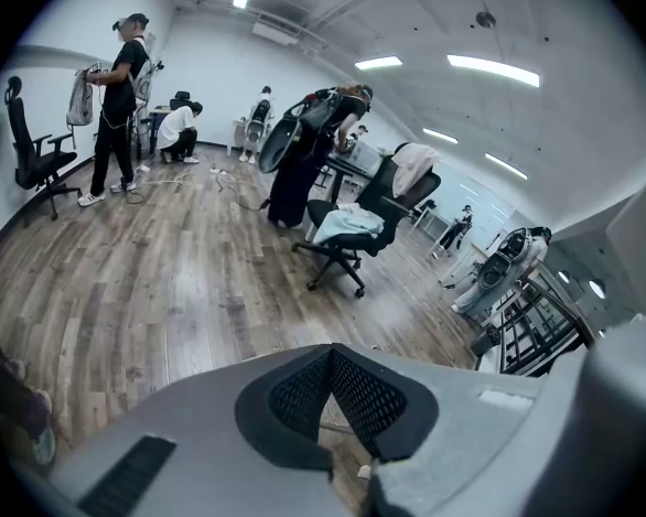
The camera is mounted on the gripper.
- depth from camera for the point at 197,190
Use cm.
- 155.1 cm.
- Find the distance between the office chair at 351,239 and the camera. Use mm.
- 926 mm.
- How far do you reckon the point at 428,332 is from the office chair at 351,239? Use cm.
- 112.9 cm.
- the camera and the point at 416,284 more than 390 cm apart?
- No.
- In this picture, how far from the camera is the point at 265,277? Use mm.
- 1068 mm.
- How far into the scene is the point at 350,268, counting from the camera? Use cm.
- 129.5 cm.
